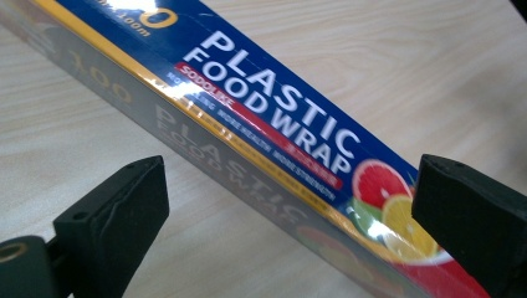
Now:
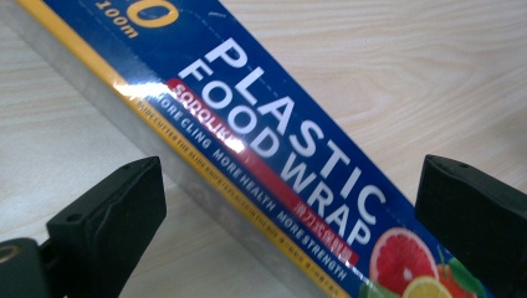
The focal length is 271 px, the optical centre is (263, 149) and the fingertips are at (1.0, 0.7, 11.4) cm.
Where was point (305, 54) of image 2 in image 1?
[281, 46]
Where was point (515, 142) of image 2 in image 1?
[478, 102]
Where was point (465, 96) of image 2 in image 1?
[427, 67]
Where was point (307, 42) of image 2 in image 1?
[282, 38]
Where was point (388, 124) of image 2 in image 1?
[363, 97]
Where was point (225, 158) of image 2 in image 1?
[227, 116]
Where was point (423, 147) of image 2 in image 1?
[396, 112]
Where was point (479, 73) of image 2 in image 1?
[436, 47]
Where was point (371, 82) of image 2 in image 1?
[342, 64]
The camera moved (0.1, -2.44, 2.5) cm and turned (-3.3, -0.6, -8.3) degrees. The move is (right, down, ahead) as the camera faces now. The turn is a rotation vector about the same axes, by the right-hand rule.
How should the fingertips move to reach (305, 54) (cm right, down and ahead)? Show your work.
Match in image 1: (281, 46)
Lens distortion: small
Without the rotation = (281, 46) rotated by (3.3, 0.6, 8.3) degrees = (301, 32)
Parallax in y = 32 - 54 = -22 px
Pixels from centre = 32 - 149 = -117 px
Depth = (focal length * move down - pixels from centre * move ahead) / parallax = (271 * (-2.44) - (-117) * 2.5) / (-22) = (-661.24 - (-292.5)) / (-22) = -368.74 / (-22) = 16.8 cm
Right of the camera = (x - centre x) * depth / focal length = (305 - 263) * 16.8 / 271 = 2.6 cm
Down from the camera = (y - centre y) * depth / focal length = (54 - 149) * 16.8 / 271 = -5.9 cm
Offset = (right, down, depth) - fingertips = (2.6, -5.9, 16.8) - (1.0, 0.7, 11.4) = (1.6, -6.6, 5.4) cm
Is that point where the fingertips would close? no
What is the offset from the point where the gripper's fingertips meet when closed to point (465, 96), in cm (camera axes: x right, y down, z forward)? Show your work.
Match in image 1: (427, 67)
Lens distortion: small
Without the rotation = (427, 67) rotated by (3.3, 0.6, 8.3) degrees = (445, 75)
Parallax in y = 75 - 96 = -21 px
Pixels from centre = 75 - 149 = -74 px
Depth = (focal length * move down - pixels from centre * move ahead) / parallax = (271 * (-2.44) - (-74) * 2.5) / (-21) = (-661.24 - (-185)) / (-21) = -476.24 / (-21) = 22.7 cm
Right of the camera: about 17.1 cm
Down from the camera: about -4.5 cm
Offset = (right, down, depth) - fingertips = (17.1, -4.5, 22.7) - (1.0, 0.7, 11.4) = (16.1, -5.2, 11.3) cm
Is that point where the fingertips would close? no
